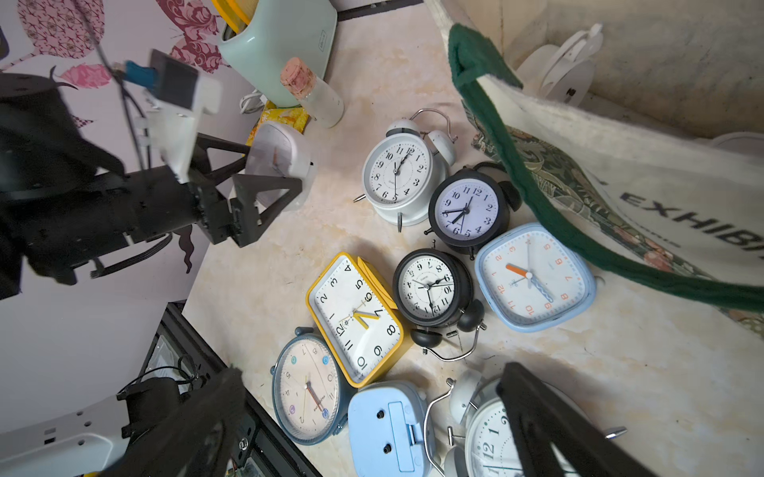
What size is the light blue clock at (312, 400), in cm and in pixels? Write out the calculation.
Actual size ≈ 12.6 cm
Endpoints: (281, 351), (335, 434)
Size in pixels = √((335 − 281)² + (434 − 351)²) = 99 px
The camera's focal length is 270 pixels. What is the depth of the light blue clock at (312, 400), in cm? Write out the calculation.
Depth = focal length × actual size ÷ size in pixels = 270 × 12.6 ÷ 99 = 34.4 cm
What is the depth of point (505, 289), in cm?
28.1
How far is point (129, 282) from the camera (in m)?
0.59
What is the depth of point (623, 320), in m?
0.25
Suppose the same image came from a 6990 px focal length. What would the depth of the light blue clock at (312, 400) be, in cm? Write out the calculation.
Depth = focal length × actual size ÷ size in pixels = 6990 × 12.6 ÷ 99 = 889.6 cm
